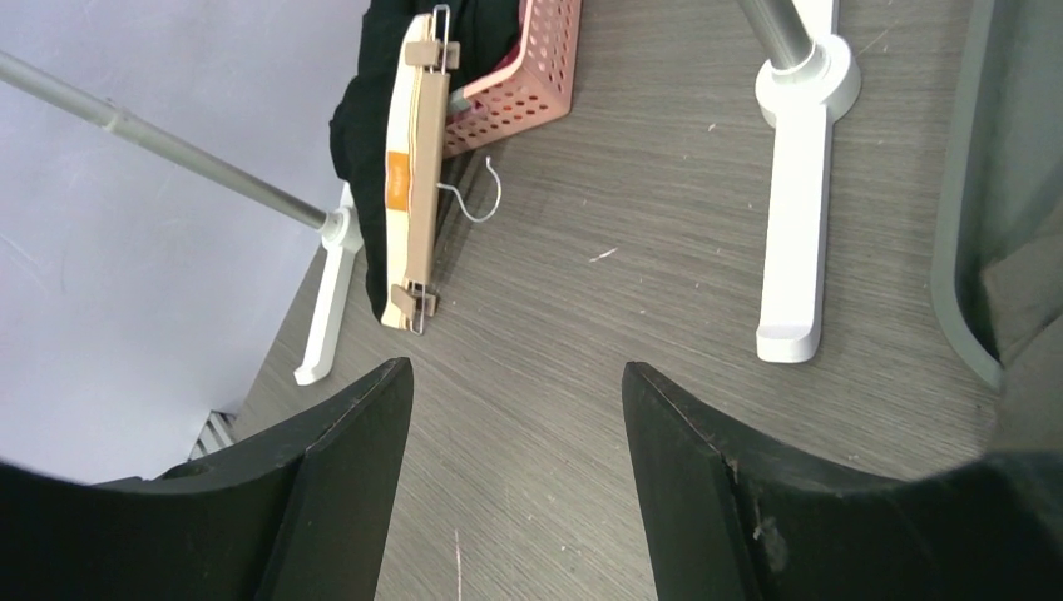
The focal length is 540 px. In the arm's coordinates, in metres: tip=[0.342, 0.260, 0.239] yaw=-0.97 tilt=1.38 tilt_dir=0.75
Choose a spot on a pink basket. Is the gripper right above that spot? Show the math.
Pink basket: at (514, 99)
Going straight down, the gripper lands at: (752, 475)
Error right in the picture ≈ -0.127 m
Error up in the picture ≈ 0.324 m
Picture right, in the arm's axes = (cos(yaw), sin(yaw)) = (cos(-0.97), sin(-0.97)) = (0.565, -0.825)
Picture up, in the arm's axes = (-sin(yaw), cos(yaw)) = (0.825, 0.565)
Move = error right × picture right + error up × picture up = -0.127 × (0.565, -0.825) + 0.324 × (0.825, 0.565) = (0.196, 0.288) m
Goal = tip + move = (0.342, 0.260) + (0.196, 0.288) = (0.538, 0.548) m
Length of the move = √(0.196² + 0.288²) = 0.348 m
Lined up (within 0.02 m)? 0.348 ≥ 0.02, so no
